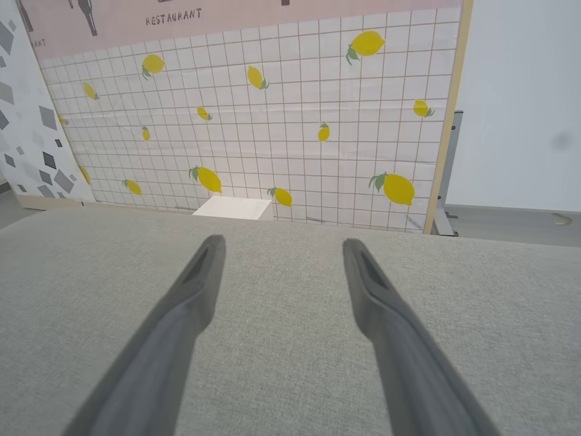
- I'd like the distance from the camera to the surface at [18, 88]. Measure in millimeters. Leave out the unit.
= 997
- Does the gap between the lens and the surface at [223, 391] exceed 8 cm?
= yep
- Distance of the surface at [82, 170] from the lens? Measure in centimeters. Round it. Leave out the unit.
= 112
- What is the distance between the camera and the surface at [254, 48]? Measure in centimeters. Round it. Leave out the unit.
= 75
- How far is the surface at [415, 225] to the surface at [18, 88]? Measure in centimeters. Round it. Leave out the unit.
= 144
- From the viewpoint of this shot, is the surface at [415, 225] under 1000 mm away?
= yep
